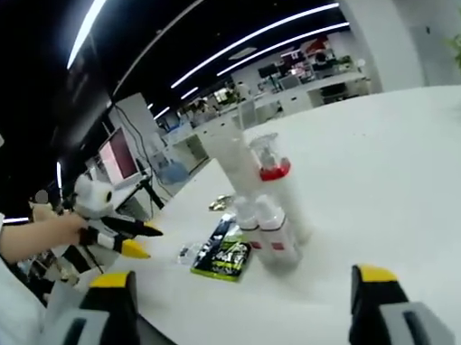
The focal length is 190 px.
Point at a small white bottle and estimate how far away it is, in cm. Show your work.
Position in the image: (274, 223)
Edges: (263, 236), (290, 224)
Apparent size = √((290 - 263)² + (236 - 224)²) = 30 px
True size ≈ 3.5 cm
Depth = focal length · true size / apparent size = 190 · 3.5 / 30 = 22.2 cm
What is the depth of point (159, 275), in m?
0.346
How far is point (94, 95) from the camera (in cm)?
46.0
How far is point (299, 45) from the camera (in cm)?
405.3
